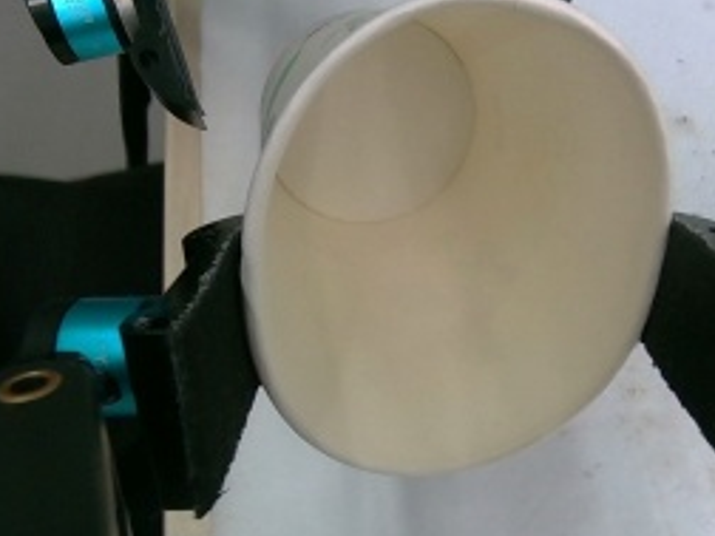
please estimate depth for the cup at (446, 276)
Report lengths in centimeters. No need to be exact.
It's 14 cm away.
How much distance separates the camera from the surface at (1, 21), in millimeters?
Somewhere near 1209 mm.
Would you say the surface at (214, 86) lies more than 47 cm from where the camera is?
No
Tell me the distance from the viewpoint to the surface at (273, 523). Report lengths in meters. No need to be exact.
0.19 m from the camera.
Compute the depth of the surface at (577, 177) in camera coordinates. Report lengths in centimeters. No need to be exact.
Its depth is about 11 cm.
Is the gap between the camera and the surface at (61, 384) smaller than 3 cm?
No
